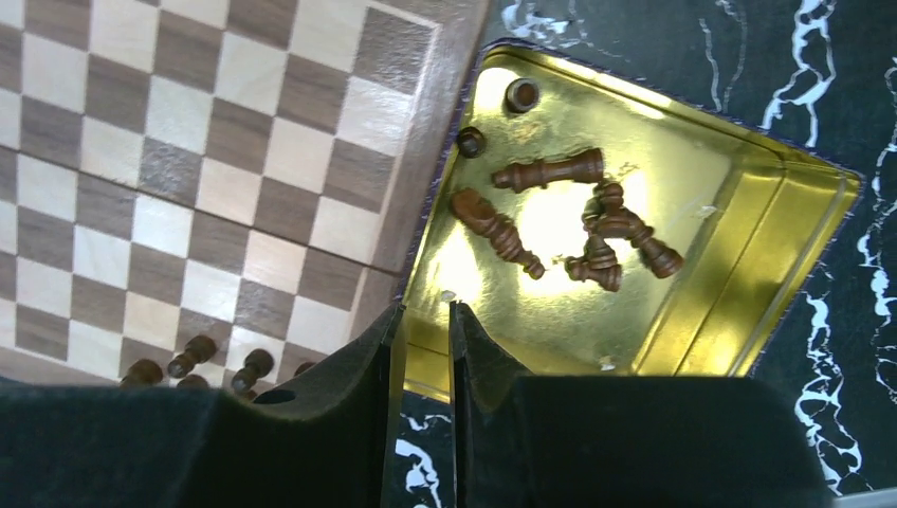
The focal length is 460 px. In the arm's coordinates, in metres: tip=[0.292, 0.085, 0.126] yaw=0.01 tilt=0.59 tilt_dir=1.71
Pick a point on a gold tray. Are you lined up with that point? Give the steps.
Gold tray: at (746, 203)
Going straight down, the gripper lands at: (449, 235)
Gap right in the image ~ 0.157 m
Gap up in the image ~ 0.018 m
Image right, in the arm's axes = (cos(yaw), sin(yaw)) = (cos(0.01), sin(0.01)) = (1.000, 0.010)
Image up, in the arm's axes = (-sin(yaw), cos(yaw)) = (-0.010, 1.000)
Move = gap right * image right + gap up * image up = 0.157 * (1.000, 0.010) + 0.018 * (-0.010, 1.000) = (0.157, 0.020) m
Target = tip + move = (0.292, 0.085) + (0.157, 0.020) = (0.449, 0.105) m
Length of the move = sqrt(0.157**2 + 0.020**2) = 0.158 m
Lined up (within 0.02 m)? 0.158 >= 0.02, so no
